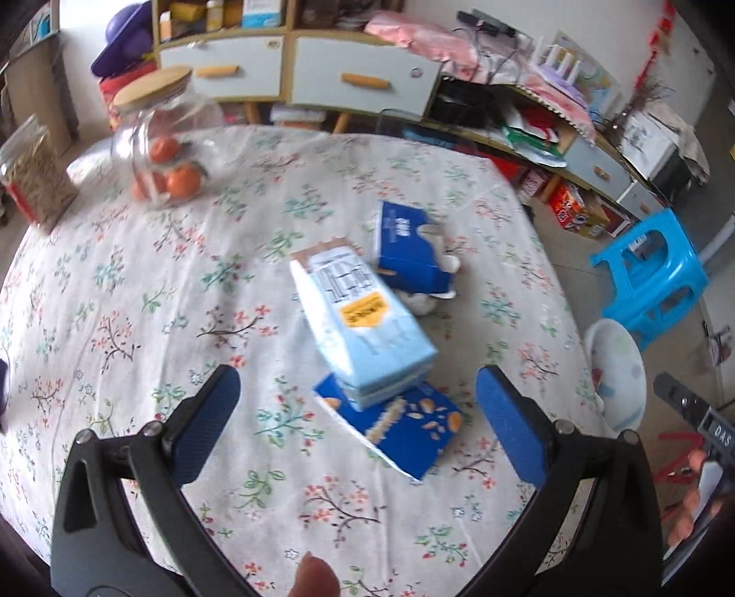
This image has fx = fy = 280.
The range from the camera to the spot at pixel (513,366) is 22.4 cm.
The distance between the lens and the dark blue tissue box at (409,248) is 22.6 cm.
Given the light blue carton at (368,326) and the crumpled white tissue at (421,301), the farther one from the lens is the crumpled white tissue.
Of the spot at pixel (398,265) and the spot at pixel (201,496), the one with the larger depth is the spot at pixel (398,265).
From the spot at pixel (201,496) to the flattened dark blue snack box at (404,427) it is 14.7 cm.
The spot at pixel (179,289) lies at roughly 19.9 cm from the camera.
